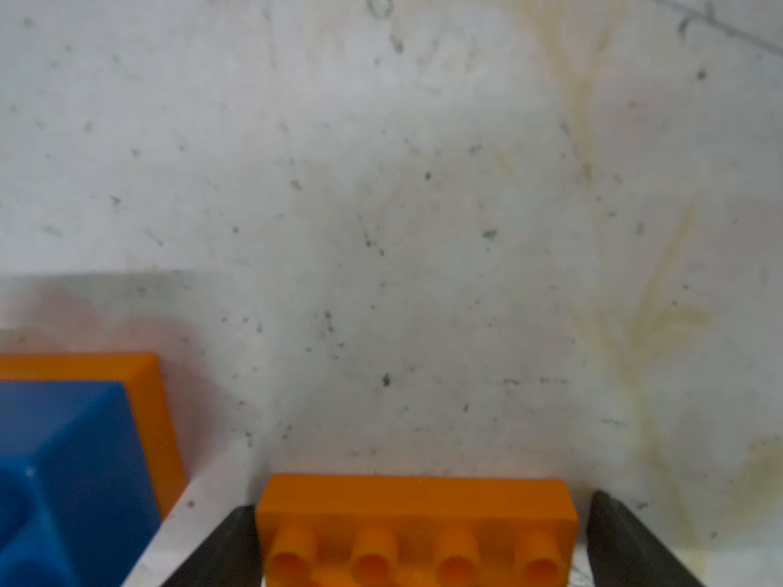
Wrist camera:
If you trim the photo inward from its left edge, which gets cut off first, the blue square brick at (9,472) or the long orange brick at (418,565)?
The blue square brick
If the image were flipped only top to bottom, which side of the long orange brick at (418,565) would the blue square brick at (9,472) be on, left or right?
Left
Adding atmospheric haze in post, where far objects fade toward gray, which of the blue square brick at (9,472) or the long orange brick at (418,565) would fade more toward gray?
The long orange brick
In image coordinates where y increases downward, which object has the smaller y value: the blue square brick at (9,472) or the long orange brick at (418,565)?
The blue square brick
